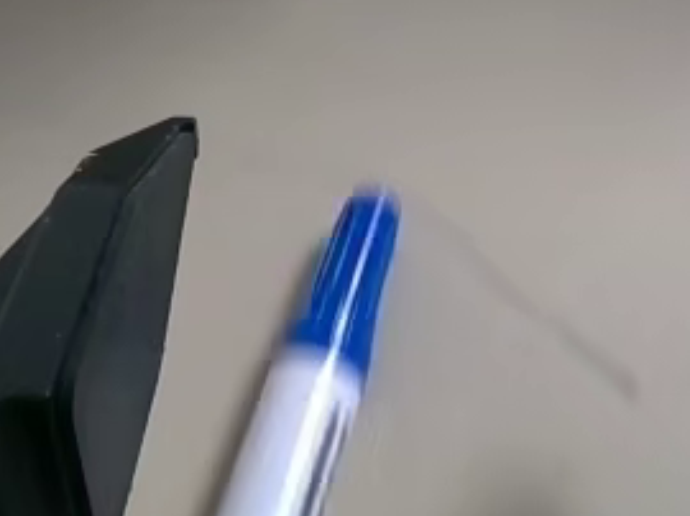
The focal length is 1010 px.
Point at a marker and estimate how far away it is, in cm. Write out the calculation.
Pixel: (272, 509)
Opposite edges: (242, 450), (328, 483)
Size in pixels = √((328 − 242)² + (483 − 450)²) = 92 px
Actual size ≈ 1.3 cm
Depth = focal length × actual size ÷ size in pixels = 1010 × 1.3 ÷ 92 = 14.3 cm
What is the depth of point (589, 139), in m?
0.189
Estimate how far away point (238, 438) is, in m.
0.145
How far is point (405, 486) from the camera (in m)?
0.142
